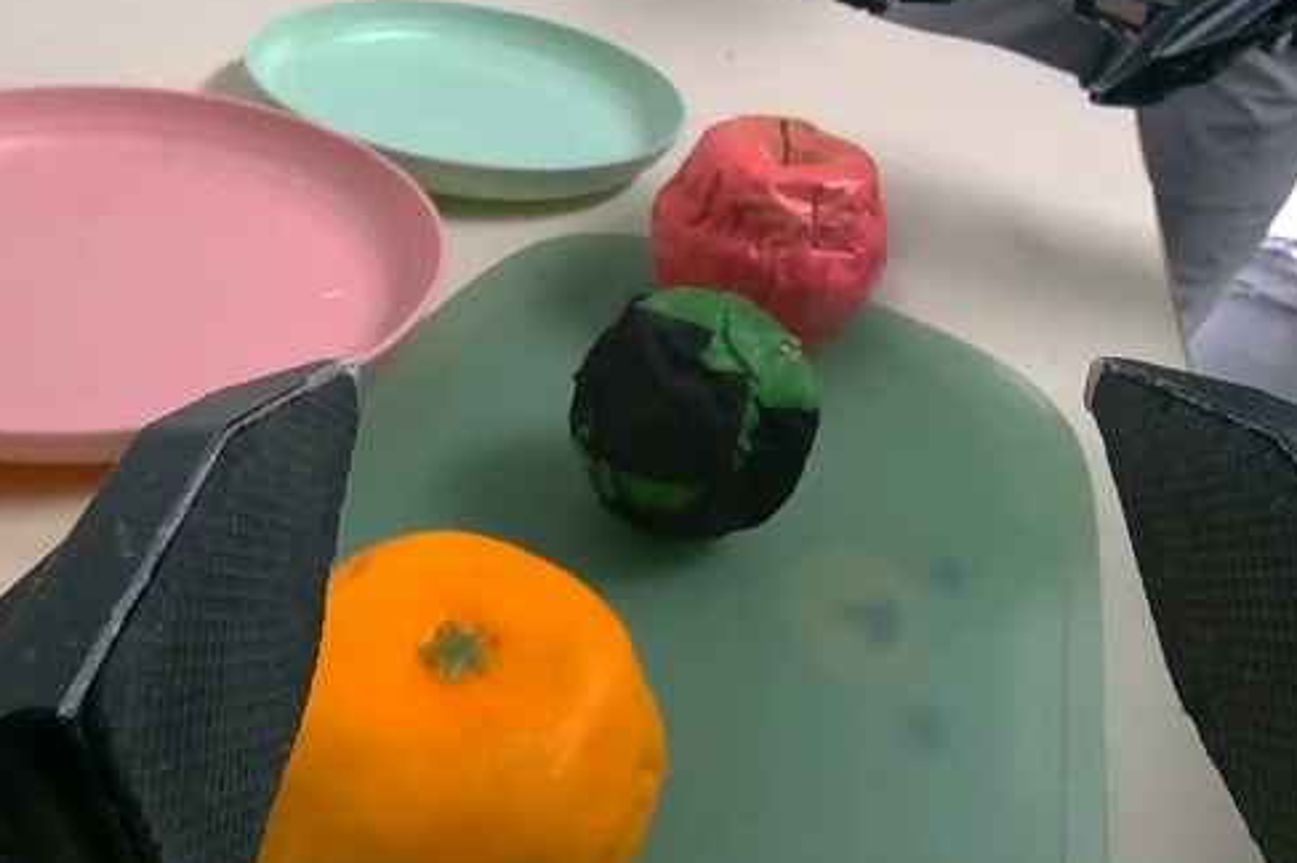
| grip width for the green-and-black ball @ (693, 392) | 57mm. |
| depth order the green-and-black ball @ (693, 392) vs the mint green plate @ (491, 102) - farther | The mint green plate. |
